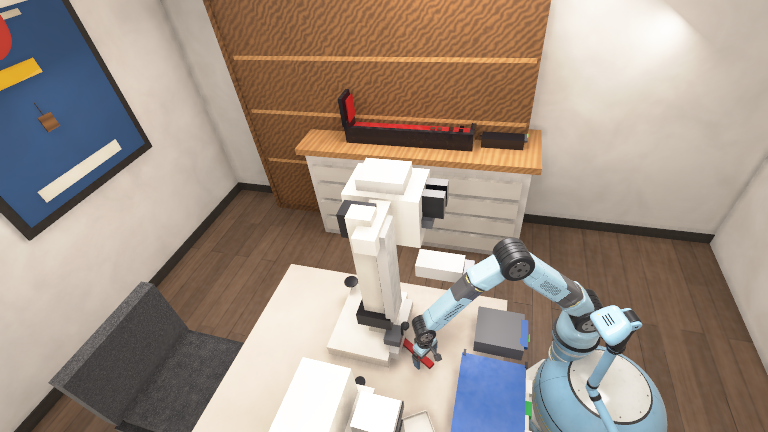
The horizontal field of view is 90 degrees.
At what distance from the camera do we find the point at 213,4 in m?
2.64

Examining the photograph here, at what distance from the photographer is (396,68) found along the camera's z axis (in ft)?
8.46

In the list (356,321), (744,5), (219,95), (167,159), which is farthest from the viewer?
(219,95)

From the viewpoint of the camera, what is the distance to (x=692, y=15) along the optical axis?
2.11 meters

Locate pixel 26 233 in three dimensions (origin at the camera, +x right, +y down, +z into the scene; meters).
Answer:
(-2.086, 0.102, 2.250)

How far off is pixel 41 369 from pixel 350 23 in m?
2.94

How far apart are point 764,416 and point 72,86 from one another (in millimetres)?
4432

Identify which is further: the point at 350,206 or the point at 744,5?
the point at 744,5

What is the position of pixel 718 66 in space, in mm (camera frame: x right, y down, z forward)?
(1938, -866, 2234)

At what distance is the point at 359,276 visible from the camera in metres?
1.48

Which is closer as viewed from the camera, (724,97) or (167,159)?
(724,97)

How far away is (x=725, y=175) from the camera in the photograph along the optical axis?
2636 mm

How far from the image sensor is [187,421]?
1823mm

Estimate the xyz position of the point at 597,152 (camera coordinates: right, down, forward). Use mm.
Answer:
(1538, -457, 2778)

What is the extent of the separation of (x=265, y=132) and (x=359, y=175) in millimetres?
2156

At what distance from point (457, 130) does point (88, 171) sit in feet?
8.16

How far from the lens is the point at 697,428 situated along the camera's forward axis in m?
2.08

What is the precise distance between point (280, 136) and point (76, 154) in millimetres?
1376

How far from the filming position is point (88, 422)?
2.42 metres

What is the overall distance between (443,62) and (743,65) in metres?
1.70

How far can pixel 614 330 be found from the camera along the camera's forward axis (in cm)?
102.3

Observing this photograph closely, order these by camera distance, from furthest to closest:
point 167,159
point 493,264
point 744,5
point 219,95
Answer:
point 219,95 → point 167,159 → point 744,5 → point 493,264

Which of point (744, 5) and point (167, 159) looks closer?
point (744, 5)
